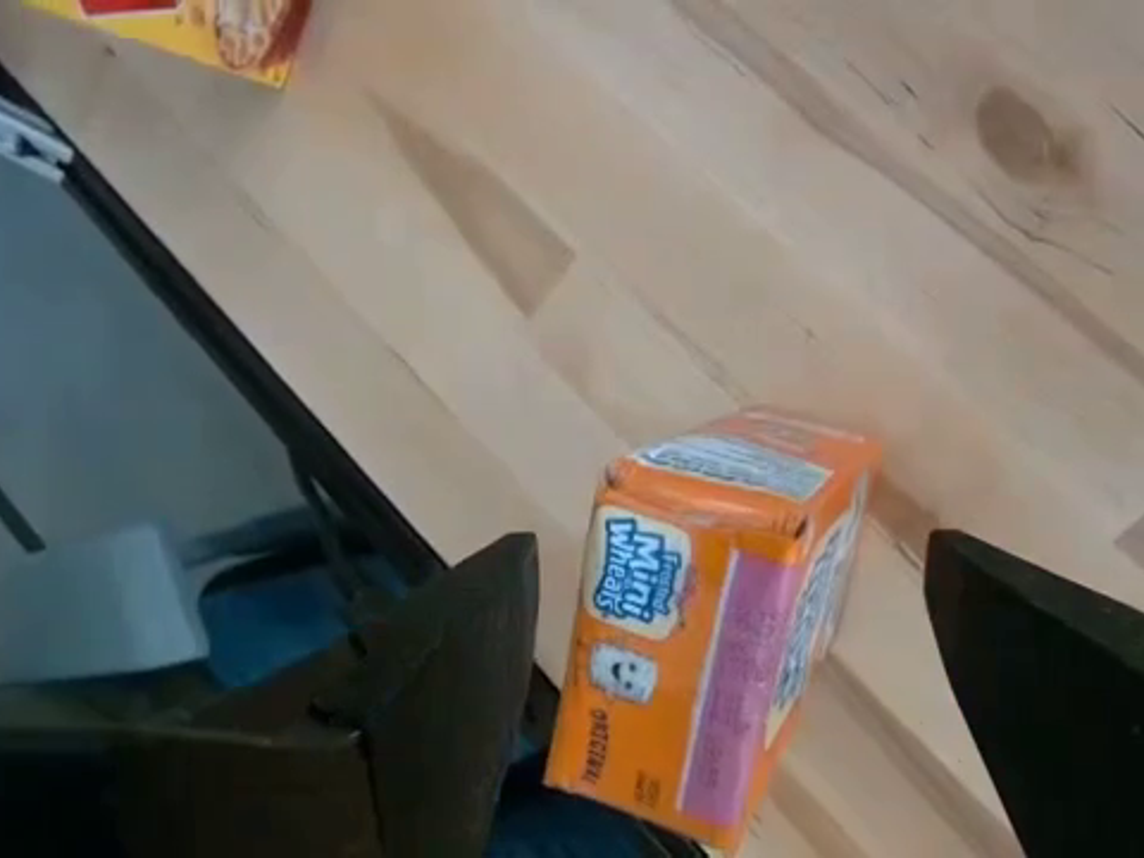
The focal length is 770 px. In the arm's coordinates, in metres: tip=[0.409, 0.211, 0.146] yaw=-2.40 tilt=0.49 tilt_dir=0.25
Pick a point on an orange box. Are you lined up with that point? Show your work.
Orange box: pixel (730, 508)
Spot straight below the gripper: (808, 511)
Error right in the picture: about -0.013 m
Error up in the picture: about -0.001 m
Picture right, in the arm's axes = (cos(yaw), sin(yaw)) = (cos(-2.40), sin(-2.40)) = (-0.737, -0.675)
Picture up, in the arm's axes = (-sin(yaw), cos(yaw)) = (0.675, -0.737)
Move = error right * picture right + error up * picture up = -0.013 * (-0.737, -0.675) + (-0.001) * (0.675, -0.737) = (0.009, 0.010) m
Goal = tip + move = (0.409, 0.211) + (0.009, 0.010) = (0.418, 0.221) m
Distance to move = sqrt(0.009^2 + 0.010^2) = 0.013 m
Lined up (within 0.02 m)? 0.013 < 0.02, so yes
